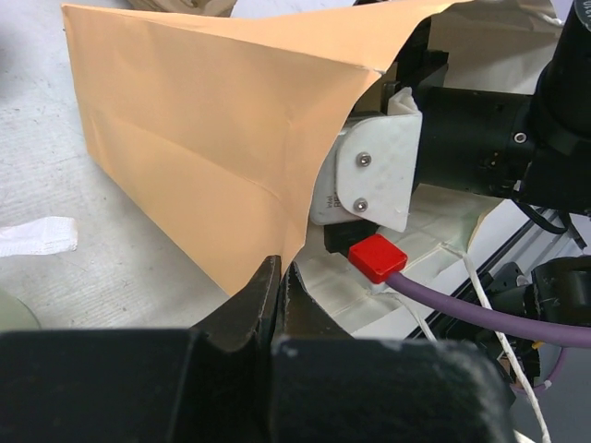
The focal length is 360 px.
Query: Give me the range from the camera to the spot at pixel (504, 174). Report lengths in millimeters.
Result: 180 millimeters
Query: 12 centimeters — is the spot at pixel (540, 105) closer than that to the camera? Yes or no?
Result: no
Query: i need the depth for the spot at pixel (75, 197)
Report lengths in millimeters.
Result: 309 millimeters
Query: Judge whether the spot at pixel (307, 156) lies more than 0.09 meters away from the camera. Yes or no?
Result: yes
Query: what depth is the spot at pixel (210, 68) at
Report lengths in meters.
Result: 0.14 meters
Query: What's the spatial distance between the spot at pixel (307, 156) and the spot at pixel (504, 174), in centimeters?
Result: 12 centimeters
